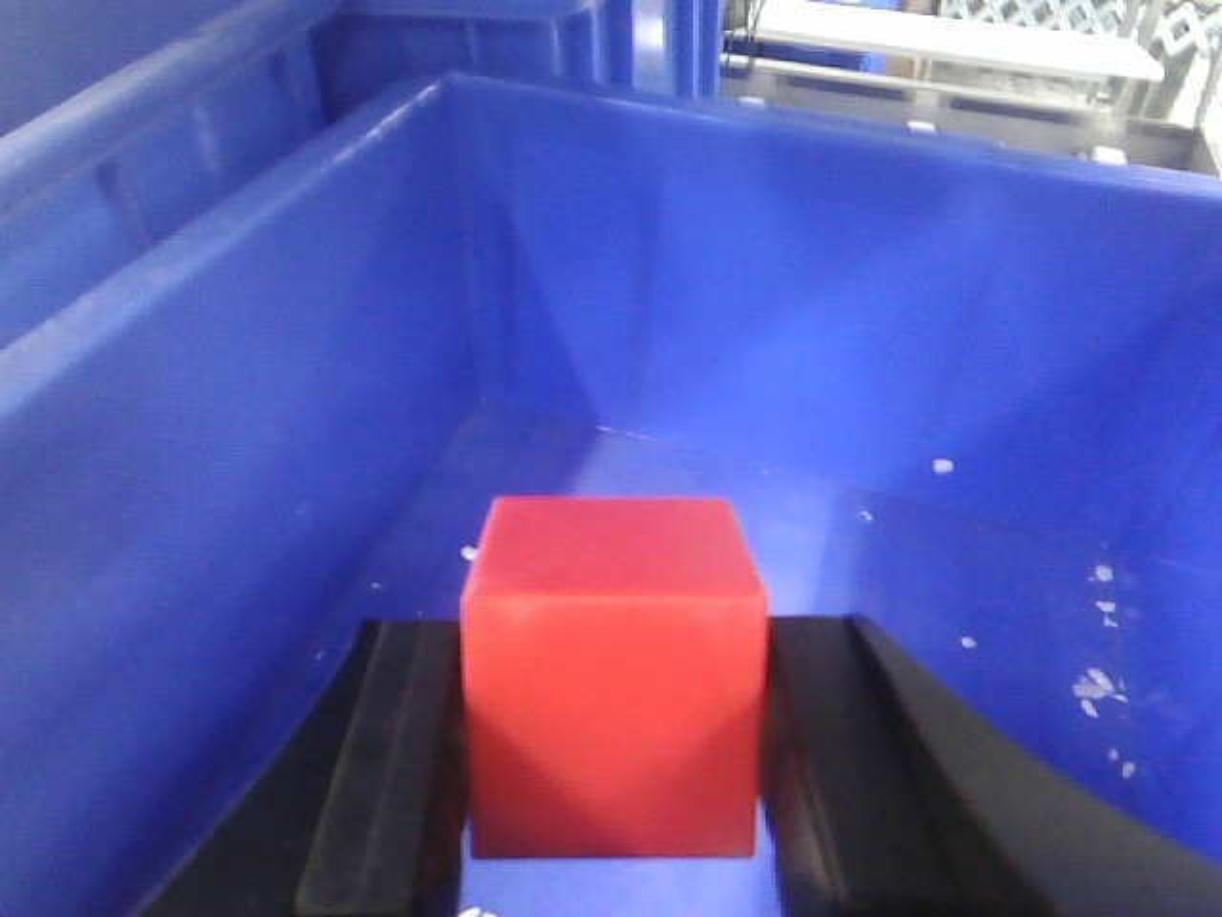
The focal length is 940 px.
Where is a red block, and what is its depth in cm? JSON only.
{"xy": [617, 612], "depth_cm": 9.9}
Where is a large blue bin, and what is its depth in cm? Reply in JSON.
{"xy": [936, 352], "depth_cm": 39.6}
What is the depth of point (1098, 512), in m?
0.41
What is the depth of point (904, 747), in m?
0.09
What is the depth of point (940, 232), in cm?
36.7
